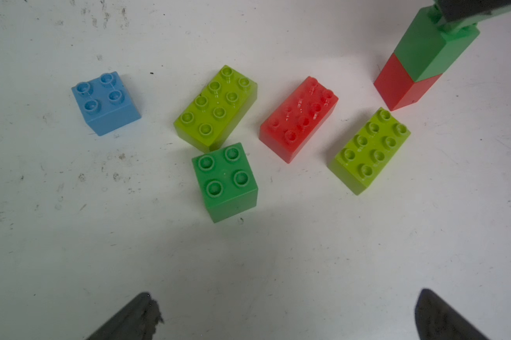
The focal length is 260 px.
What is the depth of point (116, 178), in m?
0.185
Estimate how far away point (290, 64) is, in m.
0.248
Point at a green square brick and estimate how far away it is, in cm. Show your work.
Pixel: (227, 181)
Edges: (201, 191), (252, 173)
Apparent size = sqrt((252 - 201)^2 + (191 - 173)^2) = 54 px
True size: about 3.0 cm
Depth = focal length * true size / apparent size = 260 * 3.0 / 54 = 14.4 cm
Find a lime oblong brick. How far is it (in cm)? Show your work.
Pixel: (209, 119)
Edges: (190, 143), (242, 74)
Apparent size = sqrt((242 - 190)^2 + (143 - 74)^2) = 86 px
True size: about 6.5 cm
Depth = focal length * true size / apparent size = 260 * 6.5 / 86 = 19.7 cm
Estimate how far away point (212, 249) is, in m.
0.176
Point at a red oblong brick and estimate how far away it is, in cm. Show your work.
Pixel: (287, 131)
Edges: (271, 149), (322, 86)
Apparent size = sqrt((322 - 271)^2 + (149 - 86)^2) = 81 px
True size: about 6.5 cm
Depth = focal length * true size / apparent size = 260 * 6.5 / 81 = 20.9 cm
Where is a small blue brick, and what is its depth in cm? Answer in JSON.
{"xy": [102, 96], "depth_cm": 18.7}
